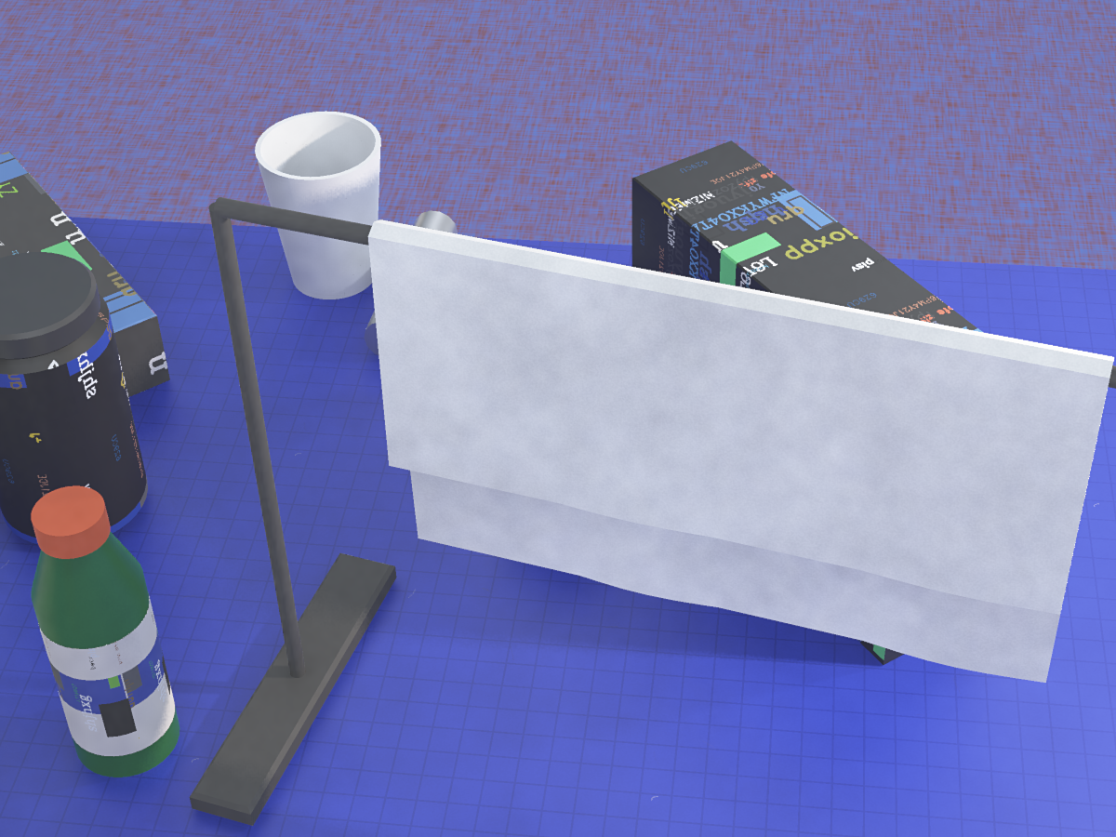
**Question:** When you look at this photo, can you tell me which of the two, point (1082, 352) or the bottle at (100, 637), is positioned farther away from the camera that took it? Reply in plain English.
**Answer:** The bottle at (100, 637) sits farther back.

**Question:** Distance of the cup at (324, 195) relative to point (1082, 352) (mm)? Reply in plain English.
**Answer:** I get 542 millimetres.

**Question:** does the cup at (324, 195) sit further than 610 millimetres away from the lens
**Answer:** Yes.

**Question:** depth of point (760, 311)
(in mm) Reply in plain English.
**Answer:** It's roughly 661 millimetres from the lens.

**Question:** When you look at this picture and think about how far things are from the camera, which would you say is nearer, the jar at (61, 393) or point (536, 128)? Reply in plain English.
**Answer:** Should be the jar at (61, 393).

